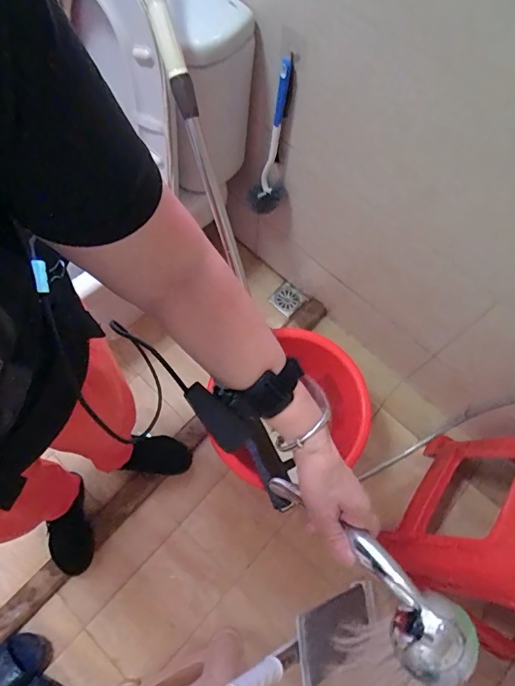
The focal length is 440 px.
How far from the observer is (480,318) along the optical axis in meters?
0.878

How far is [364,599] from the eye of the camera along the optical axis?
1010mm

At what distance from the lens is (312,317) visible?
4.435 feet

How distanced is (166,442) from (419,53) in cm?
96.9

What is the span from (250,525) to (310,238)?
722mm

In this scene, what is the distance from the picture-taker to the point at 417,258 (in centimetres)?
87.5

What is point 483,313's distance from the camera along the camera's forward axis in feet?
2.820

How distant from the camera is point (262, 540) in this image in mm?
1057

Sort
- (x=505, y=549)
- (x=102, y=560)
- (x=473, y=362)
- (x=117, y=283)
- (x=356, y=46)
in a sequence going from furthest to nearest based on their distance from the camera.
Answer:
(x=102, y=560) > (x=473, y=362) > (x=505, y=549) > (x=356, y=46) > (x=117, y=283)

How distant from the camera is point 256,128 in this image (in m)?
0.985

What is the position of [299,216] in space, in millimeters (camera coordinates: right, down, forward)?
(103, -308, 1079)

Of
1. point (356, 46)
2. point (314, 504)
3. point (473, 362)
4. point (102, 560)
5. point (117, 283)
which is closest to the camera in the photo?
point (117, 283)

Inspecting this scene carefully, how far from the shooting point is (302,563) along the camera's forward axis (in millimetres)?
1025

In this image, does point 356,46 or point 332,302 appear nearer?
point 356,46

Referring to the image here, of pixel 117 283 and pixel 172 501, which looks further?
pixel 172 501

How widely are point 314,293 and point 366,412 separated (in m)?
0.477

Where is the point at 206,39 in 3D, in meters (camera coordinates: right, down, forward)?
(-0.096, -0.573, 0.835)

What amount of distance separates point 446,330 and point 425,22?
2.005 ft

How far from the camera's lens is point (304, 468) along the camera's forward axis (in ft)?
1.320

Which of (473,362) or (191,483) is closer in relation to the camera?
(473,362)

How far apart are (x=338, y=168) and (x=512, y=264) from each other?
0.368 m

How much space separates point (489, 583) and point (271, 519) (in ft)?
1.555

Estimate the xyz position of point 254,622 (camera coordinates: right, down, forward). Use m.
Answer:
(-0.007, 0.649, 1.025)
